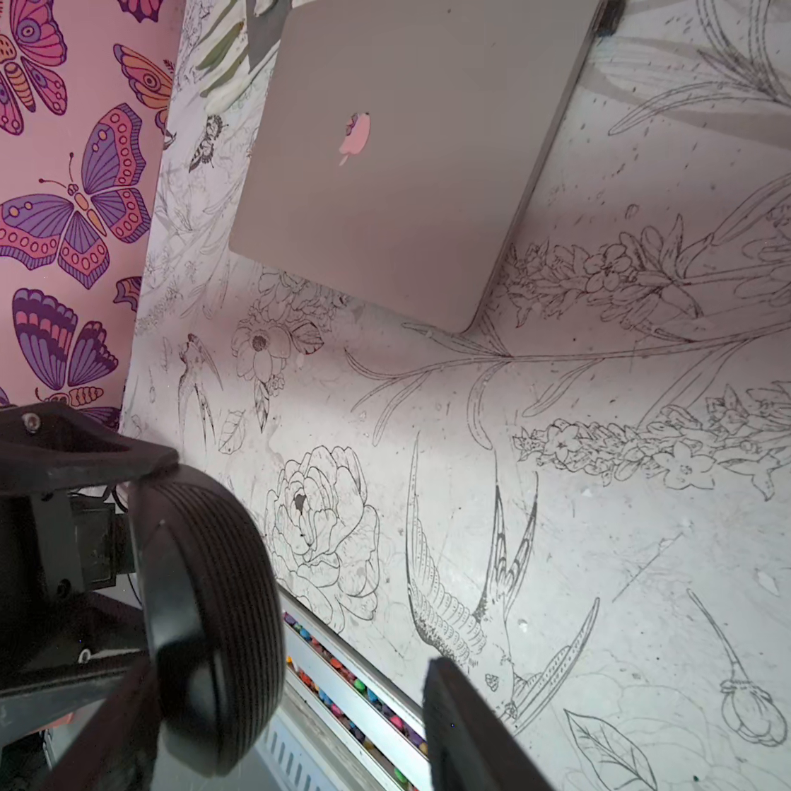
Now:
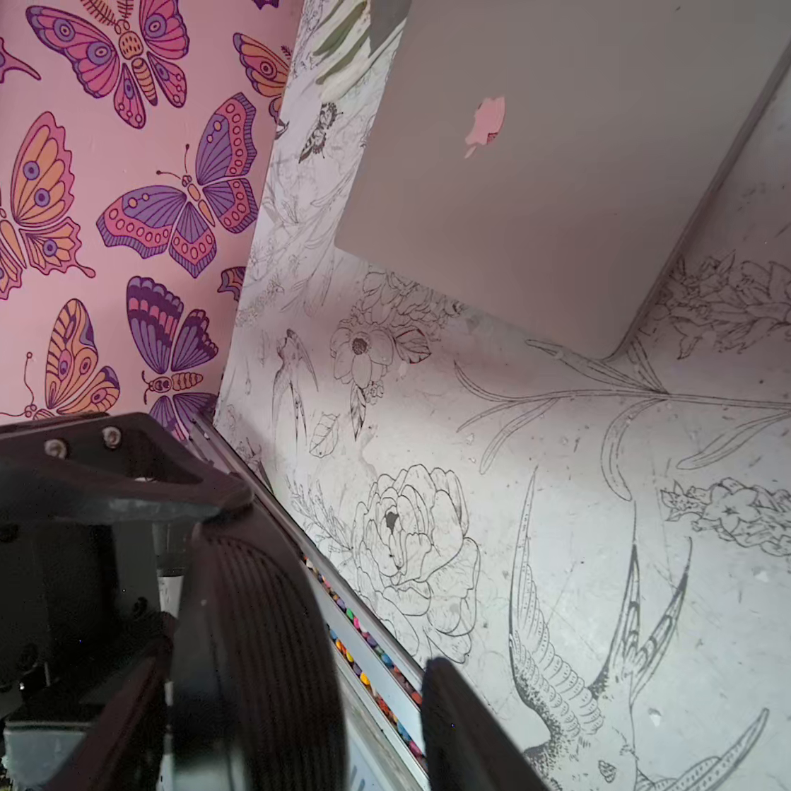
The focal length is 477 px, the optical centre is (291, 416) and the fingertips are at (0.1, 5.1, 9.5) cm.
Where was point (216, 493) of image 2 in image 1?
[149, 455]
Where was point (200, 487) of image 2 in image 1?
[132, 452]
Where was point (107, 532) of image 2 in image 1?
[27, 519]
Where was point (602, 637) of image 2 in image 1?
[479, 568]
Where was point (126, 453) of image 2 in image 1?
[46, 438]
